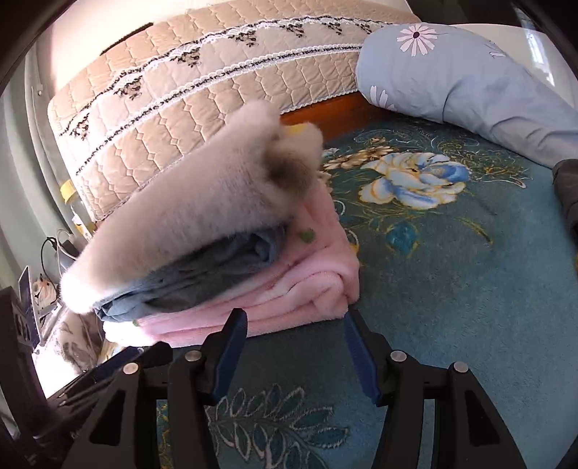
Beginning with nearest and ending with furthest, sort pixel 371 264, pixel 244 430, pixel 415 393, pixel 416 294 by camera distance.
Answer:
1. pixel 415 393
2. pixel 244 430
3. pixel 416 294
4. pixel 371 264

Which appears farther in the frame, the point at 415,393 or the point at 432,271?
the point at 432,271

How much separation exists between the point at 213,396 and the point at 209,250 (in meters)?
0.10

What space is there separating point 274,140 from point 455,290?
166 mm

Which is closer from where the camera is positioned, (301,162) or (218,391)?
(218,391)

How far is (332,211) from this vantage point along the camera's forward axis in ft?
0.74

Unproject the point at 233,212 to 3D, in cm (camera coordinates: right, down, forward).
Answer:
(-2.6, -1.0, 10.2)

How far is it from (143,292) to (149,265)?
70 millimetres

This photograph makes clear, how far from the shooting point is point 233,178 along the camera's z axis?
9.5cm

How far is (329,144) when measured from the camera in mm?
586

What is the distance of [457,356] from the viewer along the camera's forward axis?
0.309 ft

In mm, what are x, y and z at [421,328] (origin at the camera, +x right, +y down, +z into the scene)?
(91, 62, 124)

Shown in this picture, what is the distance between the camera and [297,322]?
165 millimetres

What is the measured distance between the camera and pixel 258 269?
0.482ft

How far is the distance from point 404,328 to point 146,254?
177mm

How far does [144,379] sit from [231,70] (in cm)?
59.9

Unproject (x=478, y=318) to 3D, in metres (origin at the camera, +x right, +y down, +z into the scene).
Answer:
(0.132, 0.055, 0.105)

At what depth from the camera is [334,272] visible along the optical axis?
149 millimetres

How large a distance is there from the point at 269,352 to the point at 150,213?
0.13m

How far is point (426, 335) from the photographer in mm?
117

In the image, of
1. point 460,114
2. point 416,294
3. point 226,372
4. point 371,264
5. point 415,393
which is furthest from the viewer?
point 460,114

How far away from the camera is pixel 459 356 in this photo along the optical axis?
0.09m
